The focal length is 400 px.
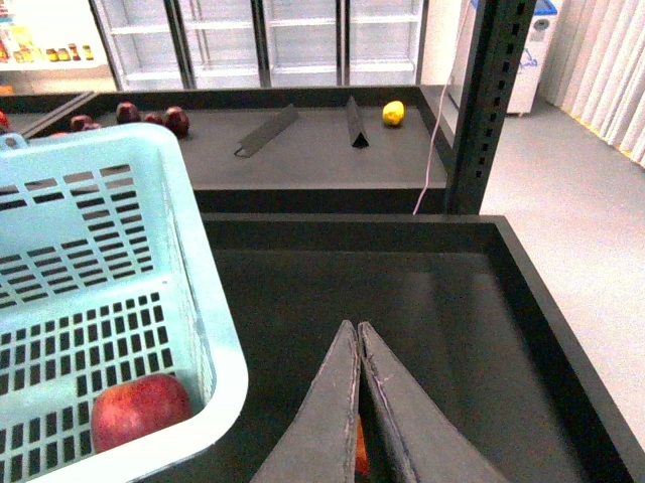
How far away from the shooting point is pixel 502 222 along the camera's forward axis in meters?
0.733

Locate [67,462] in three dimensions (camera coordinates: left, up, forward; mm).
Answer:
(222, -188, 345)

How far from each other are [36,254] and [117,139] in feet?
0.477

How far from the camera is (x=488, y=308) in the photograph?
0.645 metres

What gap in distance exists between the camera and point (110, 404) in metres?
0.319

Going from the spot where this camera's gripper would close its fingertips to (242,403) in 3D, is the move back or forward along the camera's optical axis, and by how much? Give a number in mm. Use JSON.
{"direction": "forward", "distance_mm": 106}

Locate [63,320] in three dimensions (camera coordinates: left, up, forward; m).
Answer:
(0.277, -0.080, 0.426)

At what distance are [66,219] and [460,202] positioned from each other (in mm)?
626

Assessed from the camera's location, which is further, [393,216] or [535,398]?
[393,216]

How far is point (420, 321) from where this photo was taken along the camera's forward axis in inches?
24.52

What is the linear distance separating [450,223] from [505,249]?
10.2cm

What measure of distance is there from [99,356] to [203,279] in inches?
9.34

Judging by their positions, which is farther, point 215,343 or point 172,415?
point 172,415

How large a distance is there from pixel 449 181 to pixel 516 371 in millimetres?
372

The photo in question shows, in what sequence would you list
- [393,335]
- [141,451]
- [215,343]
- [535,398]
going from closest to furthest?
[141,451], [215,343], [535,398], [393,335]

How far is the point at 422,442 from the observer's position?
0.062 metres

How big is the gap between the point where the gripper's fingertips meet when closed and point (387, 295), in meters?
0.581

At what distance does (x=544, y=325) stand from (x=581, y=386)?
3.96 inches

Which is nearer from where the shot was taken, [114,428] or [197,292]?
[197,292]

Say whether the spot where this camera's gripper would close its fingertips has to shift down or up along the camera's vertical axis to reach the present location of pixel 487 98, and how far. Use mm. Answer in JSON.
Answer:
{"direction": "up", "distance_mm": 255}

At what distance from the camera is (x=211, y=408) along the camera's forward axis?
0.203 m

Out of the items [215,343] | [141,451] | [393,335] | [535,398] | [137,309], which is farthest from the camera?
[393,335]

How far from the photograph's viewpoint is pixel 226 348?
0.224 m

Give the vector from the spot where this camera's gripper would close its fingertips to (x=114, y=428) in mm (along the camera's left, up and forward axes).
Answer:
(170, -119, 209)

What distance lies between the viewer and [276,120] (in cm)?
128.2

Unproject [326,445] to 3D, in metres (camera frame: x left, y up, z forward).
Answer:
(-0.001, -0.031, 0.061)

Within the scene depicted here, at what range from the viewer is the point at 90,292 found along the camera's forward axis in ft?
1.424
